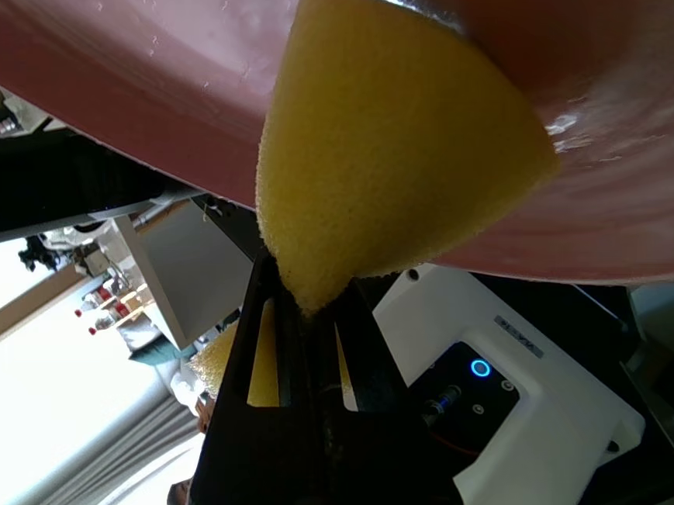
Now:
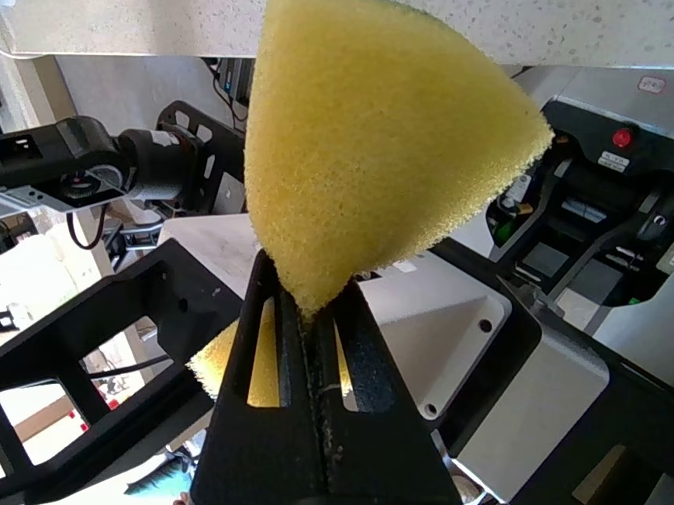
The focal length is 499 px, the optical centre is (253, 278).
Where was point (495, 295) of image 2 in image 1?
[630, 416]
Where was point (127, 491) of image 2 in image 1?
[133, 355]
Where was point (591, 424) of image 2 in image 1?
out of view
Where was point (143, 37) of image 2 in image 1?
out of view
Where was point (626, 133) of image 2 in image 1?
out of view
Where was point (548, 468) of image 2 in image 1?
out of view
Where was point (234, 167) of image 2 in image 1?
hidden
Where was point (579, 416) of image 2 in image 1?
out of view
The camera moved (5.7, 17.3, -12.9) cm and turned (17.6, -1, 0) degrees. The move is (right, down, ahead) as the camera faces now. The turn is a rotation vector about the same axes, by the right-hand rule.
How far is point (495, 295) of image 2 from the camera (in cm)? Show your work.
Match in image 1: (630, 416)
Lens distortion: small
With the camera's turn undone = (630, 416) rotated by (-17.6, 1, 0) degrees = (703, 607)
Disparity in y = 607 − 295 = 312 px
Pixels from centre = 607 − 278 = 329 px
Depth = (focal length × move down − pixels from centre × move ahead) / disparity = (499 × 17.3 − 329 × (-12.9)) / 312 = (8632.7 − (-4244.1)) / 312 = 12876.8 / 312 = 41.3 cm
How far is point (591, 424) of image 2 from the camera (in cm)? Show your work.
Match in image 1: out of view, so can't triangulate
Depth ≈ 36.4 cm
